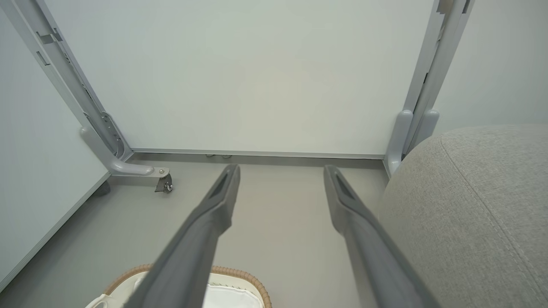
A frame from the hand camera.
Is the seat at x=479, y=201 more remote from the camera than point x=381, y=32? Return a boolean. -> False
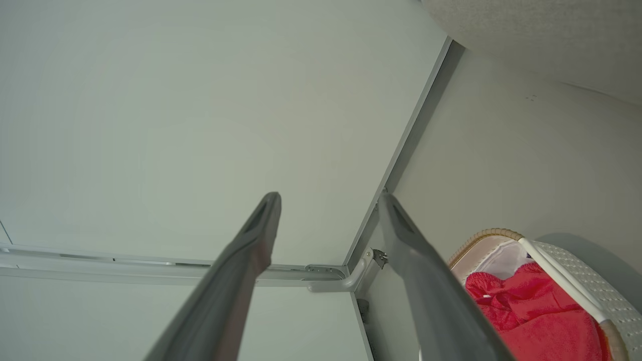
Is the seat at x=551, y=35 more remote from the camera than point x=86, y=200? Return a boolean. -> False
